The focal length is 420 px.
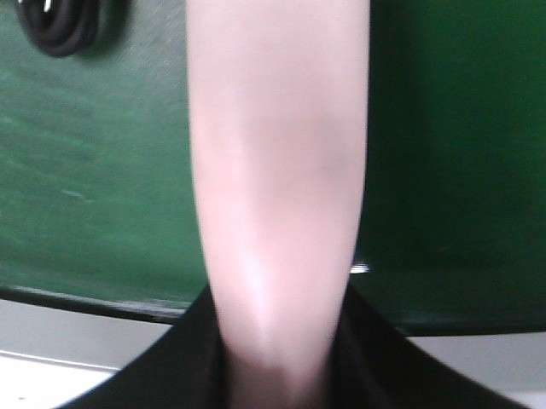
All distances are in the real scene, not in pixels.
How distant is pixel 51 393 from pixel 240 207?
6.70 inches

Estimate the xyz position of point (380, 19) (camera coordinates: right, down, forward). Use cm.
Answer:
(4.0, -6.3, 15.8)

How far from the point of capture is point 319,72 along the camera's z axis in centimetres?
7.9

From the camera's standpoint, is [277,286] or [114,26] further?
[114,26]

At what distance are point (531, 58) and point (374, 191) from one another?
0.077 metres

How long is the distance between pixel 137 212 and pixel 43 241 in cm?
5.2

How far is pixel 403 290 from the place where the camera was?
0.201 m

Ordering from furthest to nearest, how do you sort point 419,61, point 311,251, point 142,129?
1. point 142,129
2. point 419,61
3. point 311,251

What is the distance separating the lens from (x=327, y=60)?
7.9 cm

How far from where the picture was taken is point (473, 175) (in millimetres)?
180

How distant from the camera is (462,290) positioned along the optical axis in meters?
0.199

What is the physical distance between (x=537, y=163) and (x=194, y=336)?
0.530 feet

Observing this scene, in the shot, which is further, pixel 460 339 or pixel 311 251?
pixel 460 339

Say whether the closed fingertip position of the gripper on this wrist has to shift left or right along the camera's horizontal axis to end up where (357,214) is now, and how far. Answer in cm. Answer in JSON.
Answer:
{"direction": "right", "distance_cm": 1.8}

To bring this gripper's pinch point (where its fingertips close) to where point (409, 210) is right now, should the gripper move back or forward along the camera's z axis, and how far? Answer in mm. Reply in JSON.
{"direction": "forward", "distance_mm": 67}

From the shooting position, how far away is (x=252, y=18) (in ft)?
0.245

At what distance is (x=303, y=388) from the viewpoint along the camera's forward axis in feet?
0.204

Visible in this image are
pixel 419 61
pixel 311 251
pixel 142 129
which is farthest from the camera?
pixel 142 129

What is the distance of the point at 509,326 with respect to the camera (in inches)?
7.86

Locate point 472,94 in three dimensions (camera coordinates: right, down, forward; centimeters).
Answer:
(7.8, -3.8, 16.7)

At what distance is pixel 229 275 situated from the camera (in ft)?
0.281

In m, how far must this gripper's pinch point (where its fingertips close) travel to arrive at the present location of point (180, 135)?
0.093

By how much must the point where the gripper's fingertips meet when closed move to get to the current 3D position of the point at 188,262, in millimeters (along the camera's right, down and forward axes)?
(-41, 6, 82)

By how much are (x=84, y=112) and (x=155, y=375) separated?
146mm

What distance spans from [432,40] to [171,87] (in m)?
0.105

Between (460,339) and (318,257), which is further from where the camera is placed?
(460,339)

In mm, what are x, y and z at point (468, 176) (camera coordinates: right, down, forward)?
(83, -5, 180)
